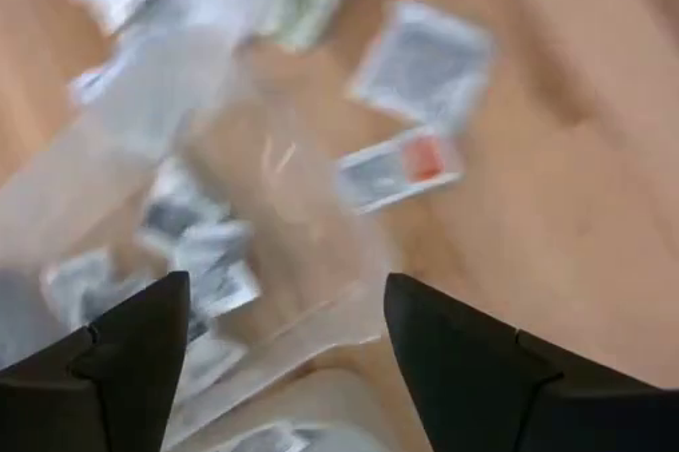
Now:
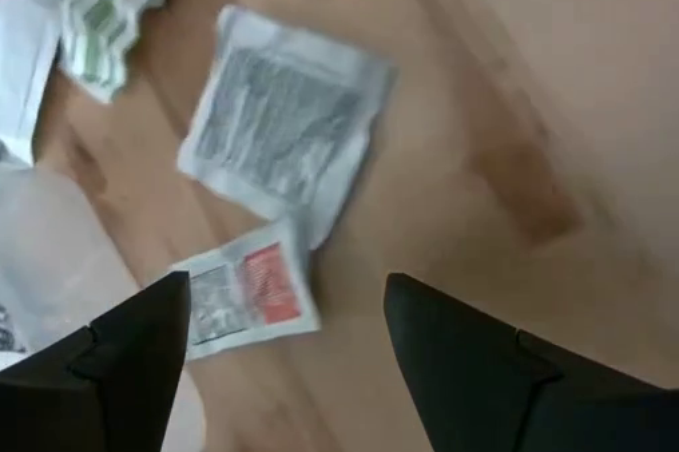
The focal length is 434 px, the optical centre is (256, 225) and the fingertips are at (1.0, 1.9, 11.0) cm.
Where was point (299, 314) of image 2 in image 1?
[446, 172]
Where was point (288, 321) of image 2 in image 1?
[437, 177]
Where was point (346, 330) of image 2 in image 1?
[471, 182]
